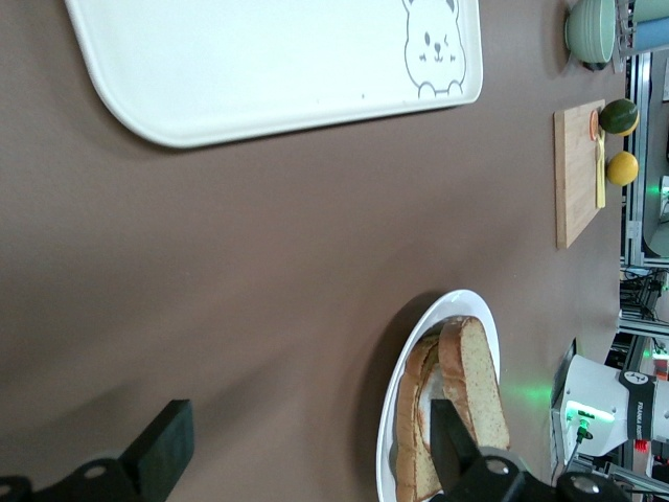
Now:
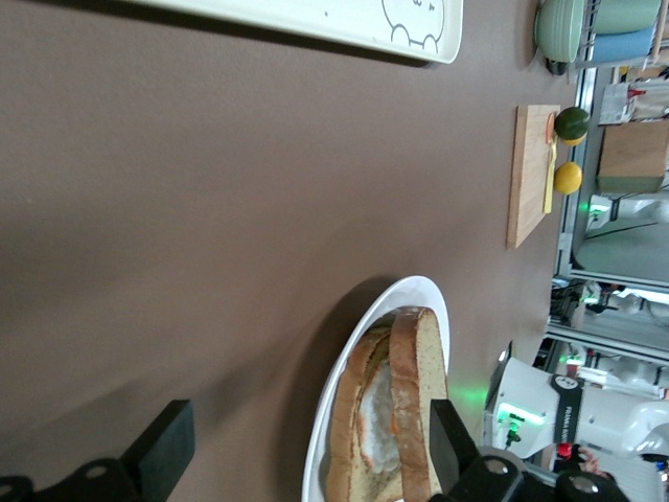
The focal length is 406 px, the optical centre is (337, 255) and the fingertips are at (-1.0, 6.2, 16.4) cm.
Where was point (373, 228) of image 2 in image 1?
[419, 253]
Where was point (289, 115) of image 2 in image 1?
[341, 178]
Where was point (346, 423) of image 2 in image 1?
[408, 417]
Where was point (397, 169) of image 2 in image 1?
[436, 200]
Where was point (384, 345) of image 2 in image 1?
[435, 350]
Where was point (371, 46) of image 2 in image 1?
[402, 111]
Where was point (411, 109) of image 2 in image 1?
[443, 147]
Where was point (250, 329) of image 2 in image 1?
[325, 344]
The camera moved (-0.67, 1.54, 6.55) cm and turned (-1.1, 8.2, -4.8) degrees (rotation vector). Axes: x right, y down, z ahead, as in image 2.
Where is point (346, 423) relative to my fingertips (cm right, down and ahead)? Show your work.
In image 1: (408, 417)
Lens distortion: small
Corrected for the turn = (408, 417) rotated by (1.1, -8.2, 4.8) degrees = (336, 409)
Shift in y = 409 - 423 = -14 px
Pixels from centre = 409 - 255 = 154 px
Depth = (focal length · move down - pixels from centre · move ahead) / shift = (406 · 1.54 - 154 · 6.55) / (-14) = (625.24 - 1008.7) / (-14) = -383.46 / (-14) = 27.4 cm
Right of the camera = (x - centre x) · depth / focal length = (346 - 337) · 27.4 / 406 = 0.6 cm
Down from the camera = (y - centre y) · depth / focal length = (423 - 255) · 27.4 / 406 = 11.3 cm
From the fingertips = (right, down, depth) - fingertips = (0.6, 11.3, 27.4) - (-1.0, 6.2, 16.4) = (1.6, 5.1, 11.0) cm
If I closed now, would that point be between the fingertips? no
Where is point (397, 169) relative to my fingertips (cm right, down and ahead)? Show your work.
In image 1: (436, 200)
Lens distortion: small
Corrected for the turn = (436, 200) rotated by (1.1, -8.2, 4.8) degrees = (381, 199)
Shift in y = 199 - 169 = 30 px
Pixels from centre = 199 - 255 = -56 px
Depth = (focal length · move down - pixels from centre · move ahead) / shift = (406 · 1.54 - (-56) · 6.55) / 30 = (625.24 - (-366.8)) / 30 = 992.04 / 30 = 33.1 cm
Right of the camera = (x - centre x) · depth / focal length = (397 - 337) · 33.1 / 406 = 4.9 cm
Down from the camera = (y - centre y) · depth / focal length = (169 - 255) · 33.1 / 406 = -7.0 cm
From the fingertips = (right, down, depth) - fingertips = (4.9, -7.0, 33.1) - (-1.0, 6.2, 16.4) = (5.9, -13.2, 16.7) cm
If I closed now, would that point be between the fingertips? no
